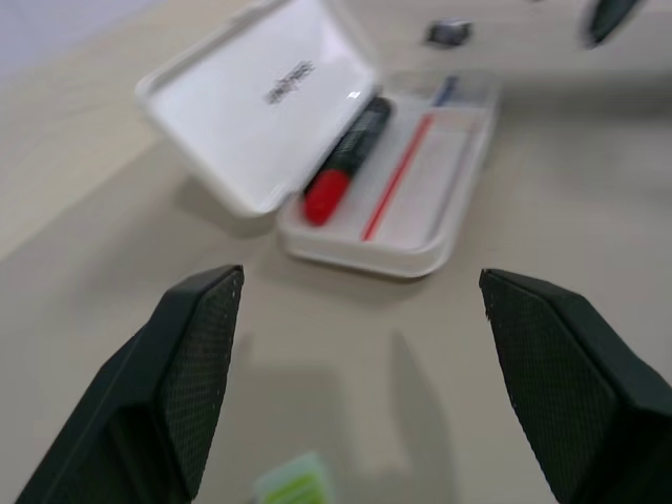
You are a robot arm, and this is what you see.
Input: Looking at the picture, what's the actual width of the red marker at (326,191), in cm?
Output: 1.9
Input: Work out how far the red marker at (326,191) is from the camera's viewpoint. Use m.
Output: 0.230
